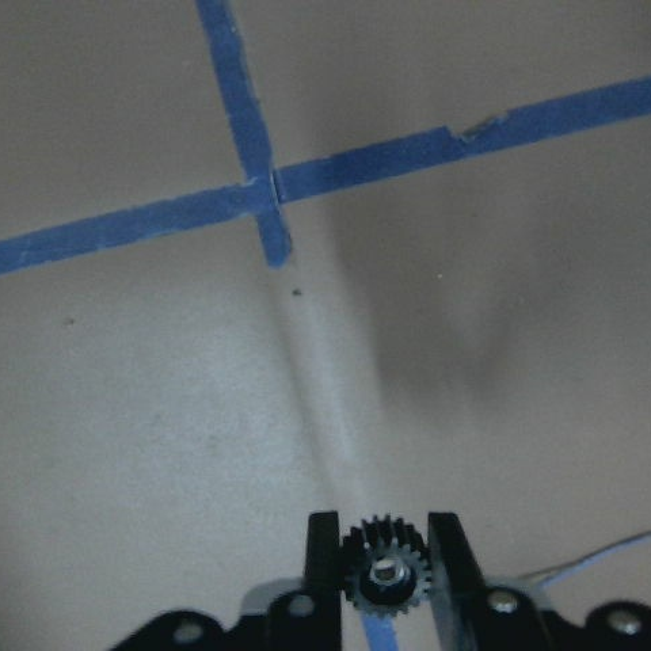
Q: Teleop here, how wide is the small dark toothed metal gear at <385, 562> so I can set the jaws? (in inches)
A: 0.7 in
